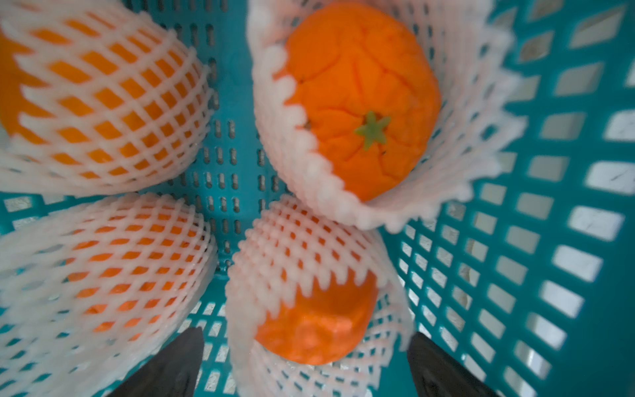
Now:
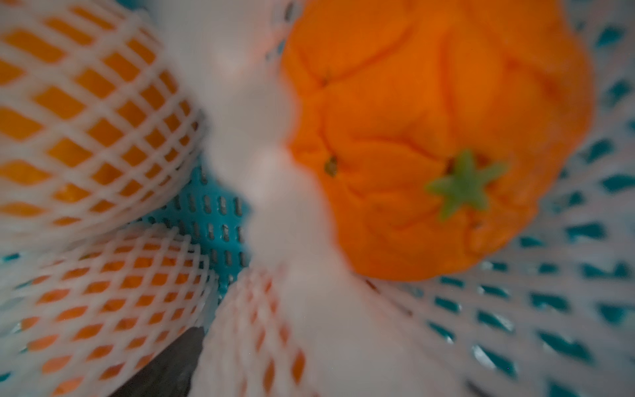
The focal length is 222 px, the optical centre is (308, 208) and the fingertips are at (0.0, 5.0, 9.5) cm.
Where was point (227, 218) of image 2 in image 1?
[225, 191]
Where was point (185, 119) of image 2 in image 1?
[199, 107]
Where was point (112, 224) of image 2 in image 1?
[144, 182]
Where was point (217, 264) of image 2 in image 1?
[216, 231]
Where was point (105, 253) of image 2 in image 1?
[135, 208]
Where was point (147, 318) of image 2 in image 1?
[169, 254]
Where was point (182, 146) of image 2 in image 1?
[195, 127]
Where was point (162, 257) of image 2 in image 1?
[177, 215]
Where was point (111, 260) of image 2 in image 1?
[140, 212]
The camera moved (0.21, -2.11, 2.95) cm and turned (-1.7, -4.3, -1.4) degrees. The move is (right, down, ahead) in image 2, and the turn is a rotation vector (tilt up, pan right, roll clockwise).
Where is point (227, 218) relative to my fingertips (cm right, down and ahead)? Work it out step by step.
In image 1: (225, 191)
Lens distortion: small
Corrected for the turn = (225, 191) rotated by (1.7, 4.3, 1.4) degrees = (244, 183)
Parallax in y = 183 − 218 = -35 px
Pixels from centre = 183 − 208 = -25 px
Depth = (focal length × move down − pixels from centre × move ahead) / parallax = (222 × (-2.11) − (-25) × 2.95) / (-35) = (-468.42 − (-73.75)) / (-35) = -394.67 / (-35) = 11.3 cm
Right of the camera = (x − centre x) × depth / focal length = (227 − 308) × 11.3 / 222 = -4.1 cm
Down from the camera = (y − centre y) × depth / focal length = (218 − 208) × 11.3 / 222 = 0.5 cm
From the fingertips = (right, down, depth) − fingertips = (-4.1, 0.5, 11.3) − (0.0, 5.0, 9.5) = (-4.1, -4.5, 1.8) cm
Would the fingertips close on that exact spot? no
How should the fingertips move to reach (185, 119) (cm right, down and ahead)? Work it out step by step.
In image 1: (199, 107)
Lens distortion: small
Corrected for the turn = (199, 107) rotated by (1.7, 4.3, 1.4) degrees = (220, 100)
Parallax in x = 220 − 185 = 35 px
Pixels from centre = 220 − 308 = -88 px
Depth = (focal length × move right − pixels from centre × move ahead) / parallax = (222 × 0.21 − (-88) × 2.95) / 35 = (46.62 − (-259.6)) / 35 = 306.22 / 35 = 8.7 cm
Right of the camera ≈ -4.9 cm
Down from the camera ≈ -3.3 cm
From the fingertips = (right, down, depth) − fingertips = (-4.9, -3.3, 8.7) − (0.0, 5.0, 9.5) = (-4.9, -8.3, -0.8) cm
Would the fingertips close on that exact spot? no
